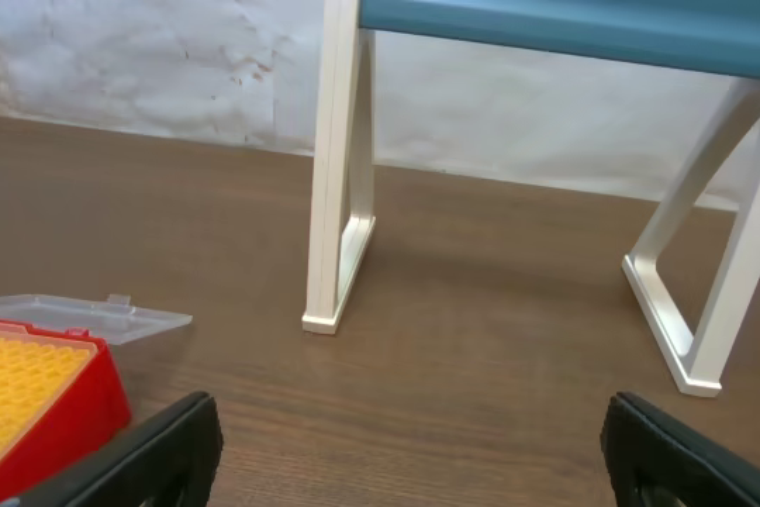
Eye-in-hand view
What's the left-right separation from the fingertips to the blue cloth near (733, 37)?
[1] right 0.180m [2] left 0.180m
1
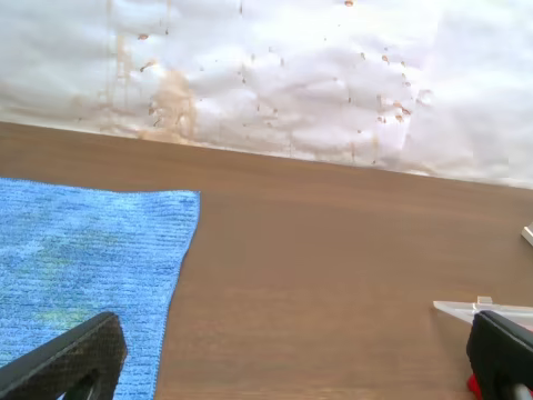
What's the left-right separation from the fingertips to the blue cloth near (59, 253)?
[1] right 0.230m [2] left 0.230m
2
